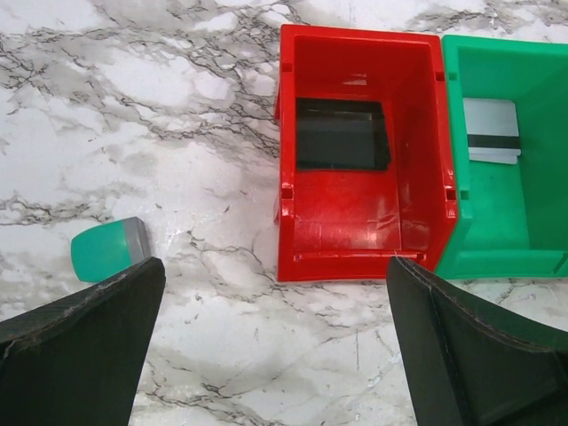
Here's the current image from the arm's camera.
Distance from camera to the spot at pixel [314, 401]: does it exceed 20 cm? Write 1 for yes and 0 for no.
1
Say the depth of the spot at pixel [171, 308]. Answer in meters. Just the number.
0.303
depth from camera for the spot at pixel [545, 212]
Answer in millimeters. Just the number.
317
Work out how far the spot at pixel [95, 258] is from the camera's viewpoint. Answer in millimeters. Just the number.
284
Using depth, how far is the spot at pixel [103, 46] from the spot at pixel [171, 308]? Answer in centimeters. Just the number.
23.4
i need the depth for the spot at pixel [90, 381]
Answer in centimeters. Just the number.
9.5
